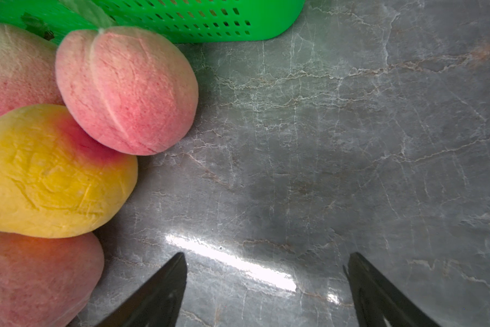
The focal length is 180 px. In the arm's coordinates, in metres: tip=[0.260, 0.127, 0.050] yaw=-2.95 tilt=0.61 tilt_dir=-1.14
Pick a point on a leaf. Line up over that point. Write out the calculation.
Leaf: pixel (86, 11)
Spot straight below the gripper: (274, 239)
Error right in the picture ≈ -0.093 m
Error up in the picture ≈ 0.122 m
Picture right, in the arm's axes = (cos(yaw), sin(yaw)) = (cos(-2.95), sin(-2.95)) = (-0.982, -0.190)
Picture up, in the arm's axes = (-sin(yaw), cos(yaw)) = (0.190, -0.982)
Move = error right * picture right + error up * picture up = -0.093 * (-0.982, -0.190) + 0.122 * (0.190, -0.982) = (0.115, -0.102) m
New position = tip + move = (0.260, 0.127) + (0.115, -0.102) = (0.375, 0.025) m
Length of the move = sqrt(0.115^2 + (-0.102)^2) = 0.154 m
Lined up before the move (within 0.02 m)? 0.154 >= 0.02, so no
